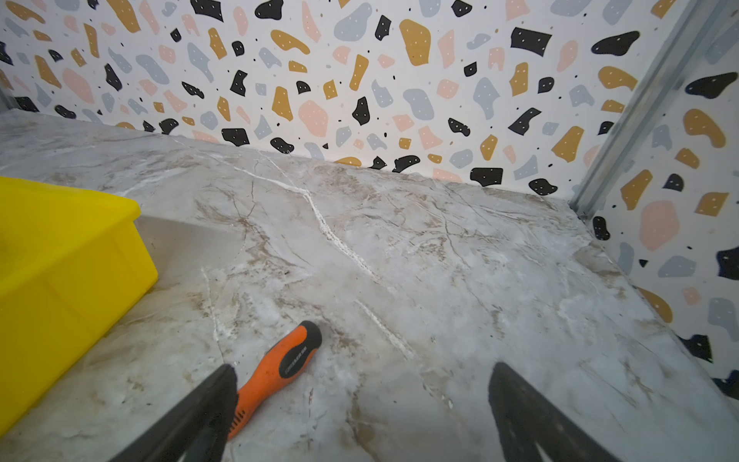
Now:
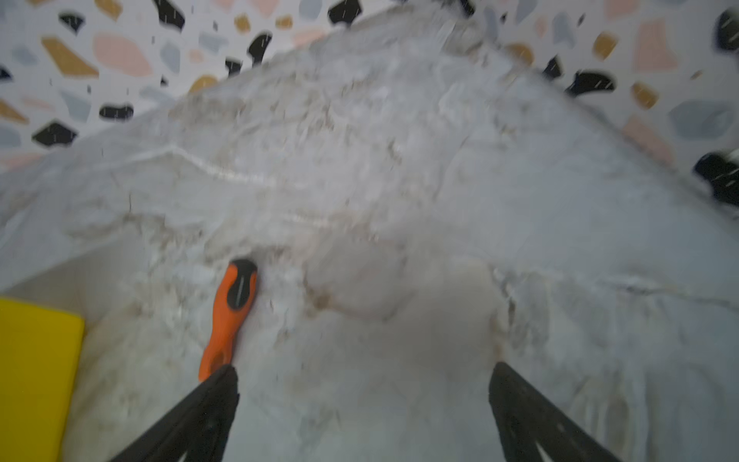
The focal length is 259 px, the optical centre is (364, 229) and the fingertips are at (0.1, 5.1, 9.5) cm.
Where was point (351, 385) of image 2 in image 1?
out of view
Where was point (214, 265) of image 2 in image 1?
[282, 310]
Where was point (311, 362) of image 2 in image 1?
out of view
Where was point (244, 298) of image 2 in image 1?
[295, 369]
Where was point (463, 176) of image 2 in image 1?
[575, 403]
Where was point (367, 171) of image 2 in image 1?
[463, 322]
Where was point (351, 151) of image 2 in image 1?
[453, 291]
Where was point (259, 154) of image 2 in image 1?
[368, 240]
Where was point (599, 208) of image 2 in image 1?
out of view
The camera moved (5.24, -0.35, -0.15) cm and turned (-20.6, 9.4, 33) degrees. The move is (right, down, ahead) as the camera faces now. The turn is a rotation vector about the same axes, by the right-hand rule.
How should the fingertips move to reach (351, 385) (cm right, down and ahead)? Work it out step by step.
Match in image 1: out of view, so can't triangulate
Depth by eye ≈ 17.0 cm
Right of the camera ≈ -0.8 cm
Down from the camera ≈ 9.5 cm
Offset = (right, down, depth) - fingertips = (-0.8, 9.5, 17.0) - (0.1, 5.1, 9.5) = (-0.9, 4.4, 7.5) cm
Would the fingertips close on that exact spot? no
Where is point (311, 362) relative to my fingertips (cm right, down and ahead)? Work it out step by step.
Match in image 1: out of view, so can't triangulate
Depth by eye ≈ 18.1 cm
Right of the camera ≈ -3.7 cm
Down from the camera ≈ 8.7 cm
Offset = (right, down, depth) - fingertips = (-3.7, 8.7, 18.1) - (0.1, 5.1, 9.5) = (-3.8, 3.6, 8.6) cm
Would the fingertips close on that exact spot? no
